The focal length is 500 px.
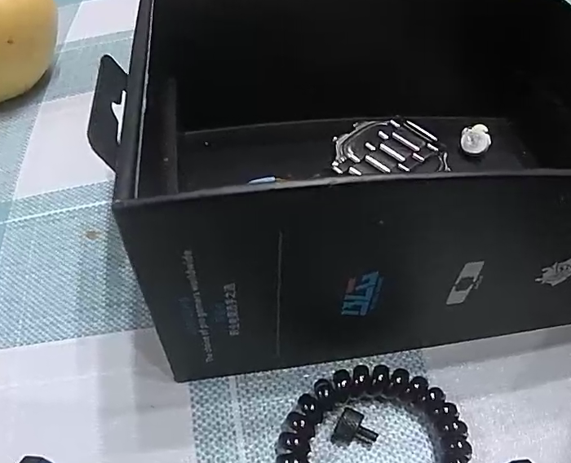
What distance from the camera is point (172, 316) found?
11.2cm

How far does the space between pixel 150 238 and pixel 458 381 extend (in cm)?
10.2

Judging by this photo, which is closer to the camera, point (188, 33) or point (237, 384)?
point (237, 384)

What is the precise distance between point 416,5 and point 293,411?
0.16 metres

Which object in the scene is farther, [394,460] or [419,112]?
[419,112]

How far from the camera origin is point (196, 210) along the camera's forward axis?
0.09 m

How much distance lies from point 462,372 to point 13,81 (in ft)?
0.80

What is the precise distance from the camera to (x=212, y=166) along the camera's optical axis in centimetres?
19.7

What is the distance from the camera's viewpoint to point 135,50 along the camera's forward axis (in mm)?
123

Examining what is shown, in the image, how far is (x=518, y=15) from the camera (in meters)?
0.19

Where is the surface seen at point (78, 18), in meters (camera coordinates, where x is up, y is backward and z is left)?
(0.157, -0.313, 0.142)

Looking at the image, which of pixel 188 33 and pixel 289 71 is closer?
pixel 188 33

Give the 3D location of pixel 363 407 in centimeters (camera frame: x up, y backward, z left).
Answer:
(-4.9, -13.5, -2.2)

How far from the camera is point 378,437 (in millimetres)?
129

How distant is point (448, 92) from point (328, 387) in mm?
150

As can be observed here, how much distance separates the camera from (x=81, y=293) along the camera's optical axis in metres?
0.16

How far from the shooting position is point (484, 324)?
143 millimetres
